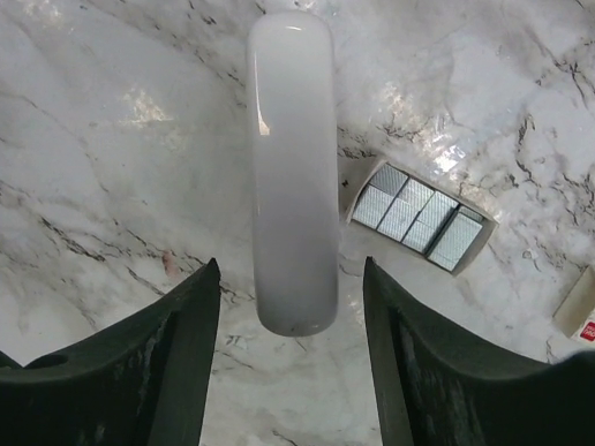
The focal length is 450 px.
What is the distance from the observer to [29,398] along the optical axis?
4.8 centimetres

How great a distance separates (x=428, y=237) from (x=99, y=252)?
14.1cm

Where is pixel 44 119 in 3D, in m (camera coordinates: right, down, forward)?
(-0.099, -0.041, 0.177)

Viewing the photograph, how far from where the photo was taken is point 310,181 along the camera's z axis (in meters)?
0.142

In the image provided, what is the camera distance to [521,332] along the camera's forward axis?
0.715 ft

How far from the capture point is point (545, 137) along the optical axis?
0.184 meters

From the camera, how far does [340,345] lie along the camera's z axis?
21.8cm

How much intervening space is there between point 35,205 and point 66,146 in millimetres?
30

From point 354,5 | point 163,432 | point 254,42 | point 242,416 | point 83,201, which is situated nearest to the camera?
point 163,432

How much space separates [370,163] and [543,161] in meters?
0.074

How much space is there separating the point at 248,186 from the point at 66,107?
0.251 ft

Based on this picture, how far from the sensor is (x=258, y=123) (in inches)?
5.41

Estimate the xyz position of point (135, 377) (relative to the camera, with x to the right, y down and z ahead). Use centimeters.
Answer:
(-2.7, 2.5, 7.5)

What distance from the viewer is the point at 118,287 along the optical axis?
8.03 inches

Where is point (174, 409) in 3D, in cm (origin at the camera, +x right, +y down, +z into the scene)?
(-2.5, 3.9, 9.5)

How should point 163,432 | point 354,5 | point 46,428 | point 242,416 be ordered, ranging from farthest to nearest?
point 242,416, point 354,5, point 163,432, point 46,428

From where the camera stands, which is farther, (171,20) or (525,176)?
(525,176)

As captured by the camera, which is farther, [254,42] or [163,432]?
[254,42]

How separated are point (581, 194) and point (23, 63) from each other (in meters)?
0.234

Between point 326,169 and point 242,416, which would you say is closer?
point 326,169

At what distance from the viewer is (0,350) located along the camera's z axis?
0.702 feet

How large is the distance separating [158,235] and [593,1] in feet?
0.645

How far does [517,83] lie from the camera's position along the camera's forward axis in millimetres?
176
